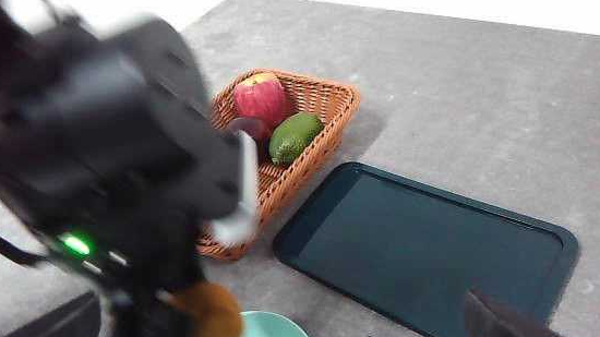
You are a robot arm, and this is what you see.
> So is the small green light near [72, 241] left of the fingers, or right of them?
left
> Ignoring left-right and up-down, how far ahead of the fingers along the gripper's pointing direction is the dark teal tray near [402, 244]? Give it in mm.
343
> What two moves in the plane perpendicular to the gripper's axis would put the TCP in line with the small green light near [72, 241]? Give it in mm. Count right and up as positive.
[-102, -39]
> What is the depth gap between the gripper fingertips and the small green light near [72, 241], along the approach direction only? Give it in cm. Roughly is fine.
11
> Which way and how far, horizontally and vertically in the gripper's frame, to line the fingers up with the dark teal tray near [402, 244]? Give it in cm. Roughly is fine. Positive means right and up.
[+12, -16]
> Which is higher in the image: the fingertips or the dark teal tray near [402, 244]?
the dark teal tray near [402, 244]
